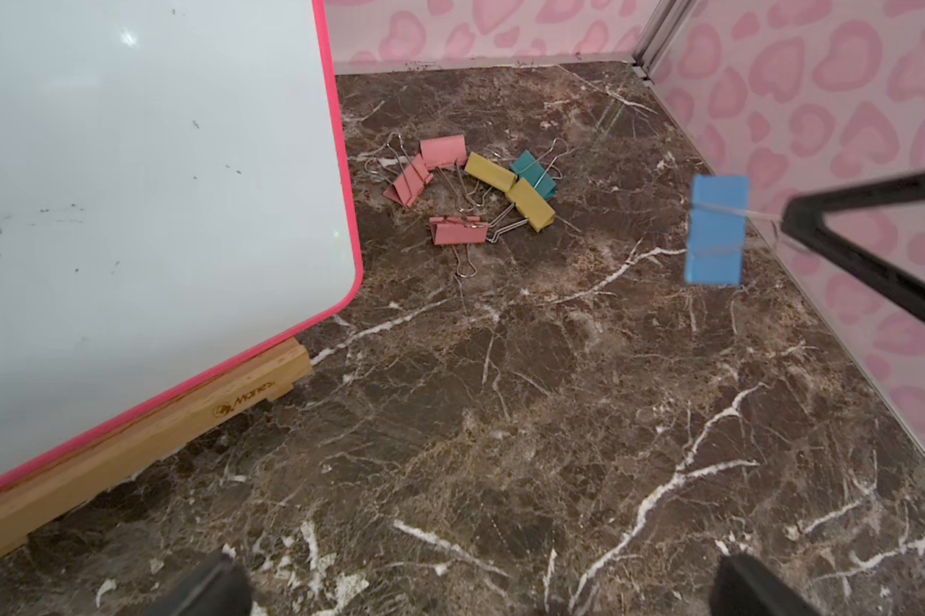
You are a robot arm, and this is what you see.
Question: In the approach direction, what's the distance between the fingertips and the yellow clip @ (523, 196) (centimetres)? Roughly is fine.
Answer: 42

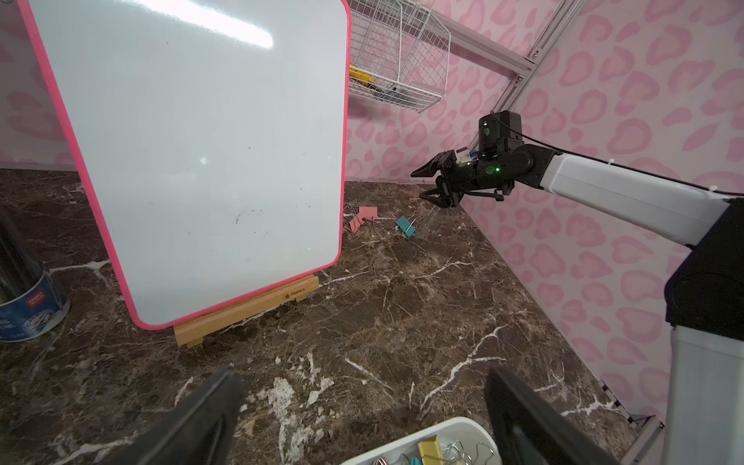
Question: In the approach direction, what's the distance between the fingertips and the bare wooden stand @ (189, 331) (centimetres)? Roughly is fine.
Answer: 16

